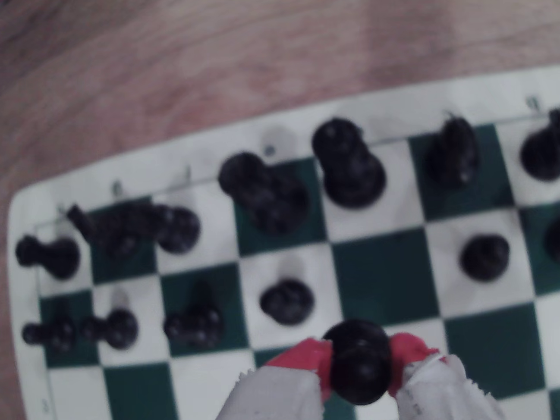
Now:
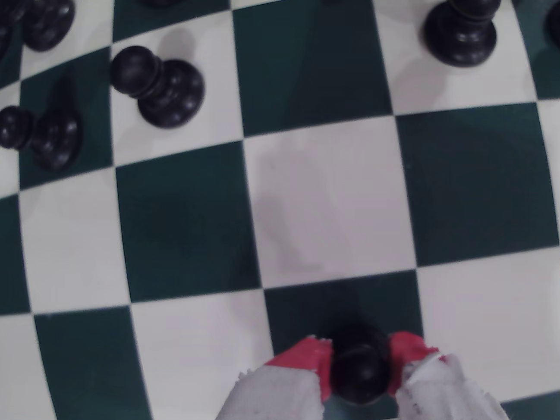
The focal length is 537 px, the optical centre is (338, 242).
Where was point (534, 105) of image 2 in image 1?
[532, 302]
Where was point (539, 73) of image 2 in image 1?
[537, 280]
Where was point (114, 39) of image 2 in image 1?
[241, 255]
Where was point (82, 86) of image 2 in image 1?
[218, 288]
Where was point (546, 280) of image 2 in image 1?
[538, 413]
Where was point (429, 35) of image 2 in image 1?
[464, 262]
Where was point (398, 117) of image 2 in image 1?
[444, 320]
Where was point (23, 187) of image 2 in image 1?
[174, 358]
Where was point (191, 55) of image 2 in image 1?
[303, 276]
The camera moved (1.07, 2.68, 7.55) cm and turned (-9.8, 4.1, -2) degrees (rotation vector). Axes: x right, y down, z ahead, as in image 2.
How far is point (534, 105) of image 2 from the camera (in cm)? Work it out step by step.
In image 1: (532, 302)
Lens distortion: too large to triangulate
Estimated depth ≈ 12.3 cm
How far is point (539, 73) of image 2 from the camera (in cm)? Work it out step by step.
In image 1: (537, 280)
Lens distortion: too large to triangulate
Estimated depth ≈ 12.2 cm
